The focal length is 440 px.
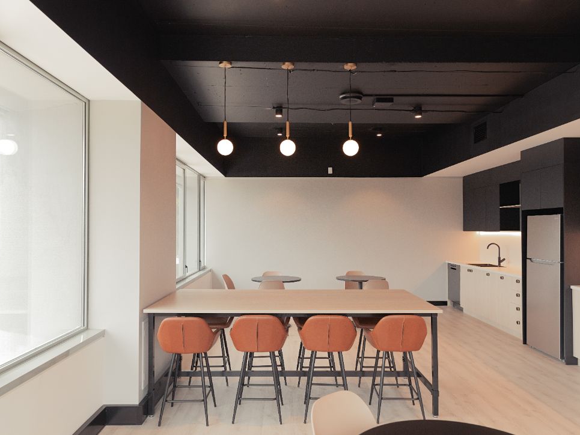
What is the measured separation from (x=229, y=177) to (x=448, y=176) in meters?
4.27

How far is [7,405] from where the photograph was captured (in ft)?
7.58

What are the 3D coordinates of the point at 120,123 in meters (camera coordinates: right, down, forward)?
(-1.39, -0.77, 3.61)

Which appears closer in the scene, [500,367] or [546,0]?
[546,0]

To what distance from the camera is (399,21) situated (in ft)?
11.8

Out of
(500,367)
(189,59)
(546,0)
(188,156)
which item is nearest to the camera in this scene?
(546,0)

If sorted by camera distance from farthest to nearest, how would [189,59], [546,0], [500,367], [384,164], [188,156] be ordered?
[384,164], [188,156], [500,367], [189,59], [546,0]

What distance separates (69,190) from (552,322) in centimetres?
532

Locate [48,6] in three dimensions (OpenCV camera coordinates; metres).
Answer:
(-1.17, -1.02, 2.14)

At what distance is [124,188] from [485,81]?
3.62 m

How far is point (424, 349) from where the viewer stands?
5.71 m

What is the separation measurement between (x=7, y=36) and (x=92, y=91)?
37.9 inches

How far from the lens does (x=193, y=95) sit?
201 inches

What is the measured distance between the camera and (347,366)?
5.02 meters

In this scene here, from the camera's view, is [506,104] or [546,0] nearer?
[546,0]

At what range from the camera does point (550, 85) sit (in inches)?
174

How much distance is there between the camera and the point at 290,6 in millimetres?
3348

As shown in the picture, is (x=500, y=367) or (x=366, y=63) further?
(x=500, y=367)

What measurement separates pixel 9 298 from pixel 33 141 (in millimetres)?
993

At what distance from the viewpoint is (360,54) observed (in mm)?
3864

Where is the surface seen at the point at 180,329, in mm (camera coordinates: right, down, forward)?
(-857, 878, 3463)

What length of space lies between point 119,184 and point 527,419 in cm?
381

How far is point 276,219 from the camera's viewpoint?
28.4ft
